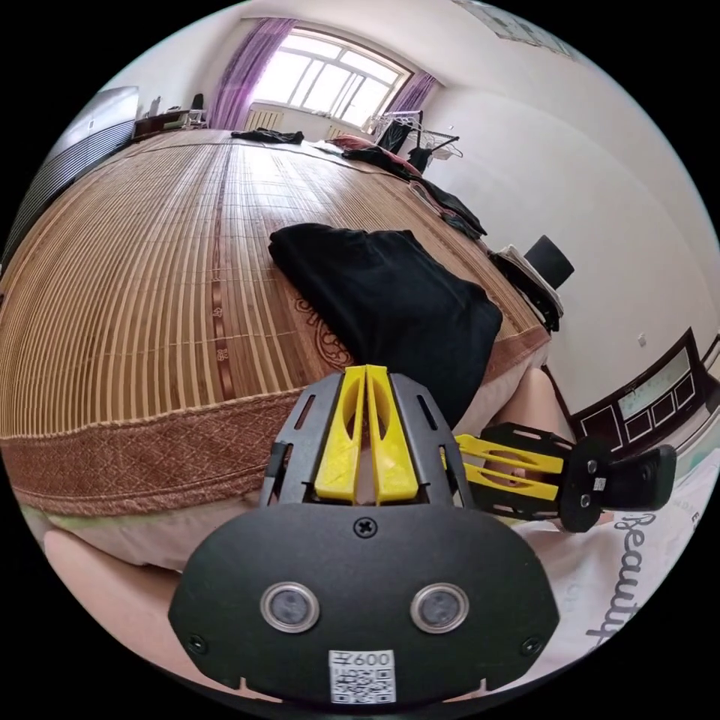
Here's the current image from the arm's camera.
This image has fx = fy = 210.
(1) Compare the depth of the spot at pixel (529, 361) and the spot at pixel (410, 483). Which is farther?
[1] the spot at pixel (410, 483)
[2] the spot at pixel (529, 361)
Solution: [2]
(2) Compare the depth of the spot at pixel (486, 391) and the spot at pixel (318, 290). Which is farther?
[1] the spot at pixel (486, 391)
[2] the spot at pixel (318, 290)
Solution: [1]
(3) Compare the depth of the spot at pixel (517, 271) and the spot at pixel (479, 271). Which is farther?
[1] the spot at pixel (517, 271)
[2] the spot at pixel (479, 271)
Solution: [1]
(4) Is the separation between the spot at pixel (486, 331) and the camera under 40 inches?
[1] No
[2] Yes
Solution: [2]
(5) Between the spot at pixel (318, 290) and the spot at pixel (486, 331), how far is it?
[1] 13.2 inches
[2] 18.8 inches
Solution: [1]
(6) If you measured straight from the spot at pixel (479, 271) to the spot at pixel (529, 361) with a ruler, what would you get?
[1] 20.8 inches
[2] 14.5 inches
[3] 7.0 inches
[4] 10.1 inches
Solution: [2]
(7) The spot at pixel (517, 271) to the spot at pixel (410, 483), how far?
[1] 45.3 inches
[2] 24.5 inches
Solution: [1]
